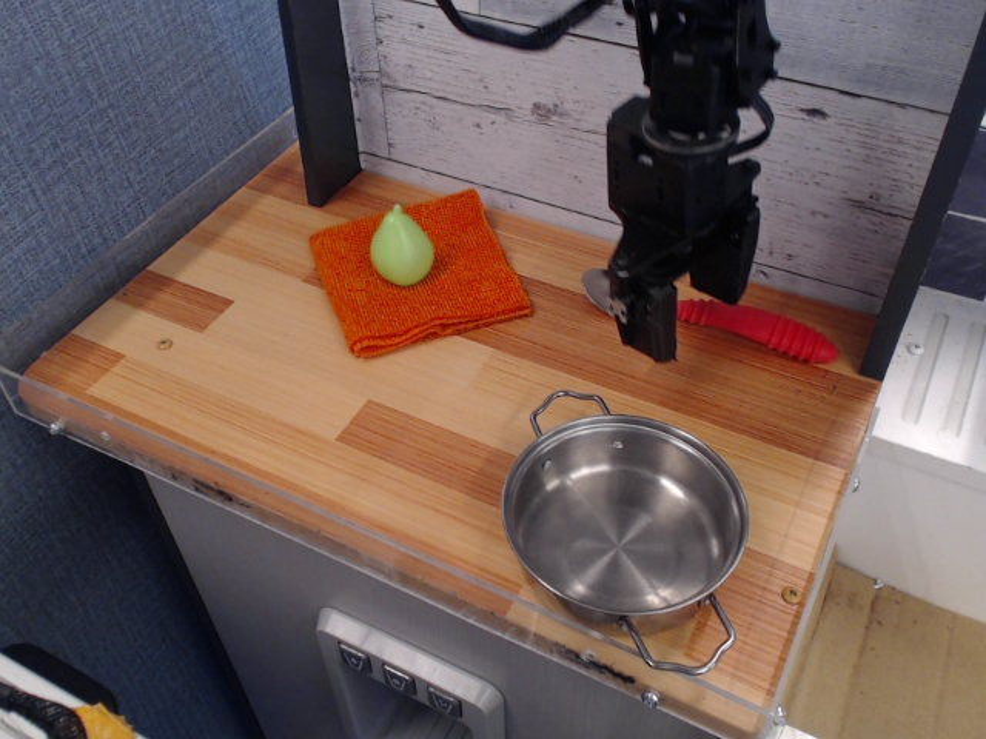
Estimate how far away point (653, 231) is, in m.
0.414
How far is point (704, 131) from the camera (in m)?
0.378
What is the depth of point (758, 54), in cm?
36.8
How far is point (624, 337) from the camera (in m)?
0.450
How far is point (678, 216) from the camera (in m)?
0.407
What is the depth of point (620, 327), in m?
0.443
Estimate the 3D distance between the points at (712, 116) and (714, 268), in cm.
11.1
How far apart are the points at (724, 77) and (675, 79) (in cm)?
1.9
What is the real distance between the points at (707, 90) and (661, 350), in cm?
12.2
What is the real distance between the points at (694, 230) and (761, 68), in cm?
7.2
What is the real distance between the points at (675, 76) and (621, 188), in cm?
6.6
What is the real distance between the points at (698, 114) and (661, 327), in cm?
9.5
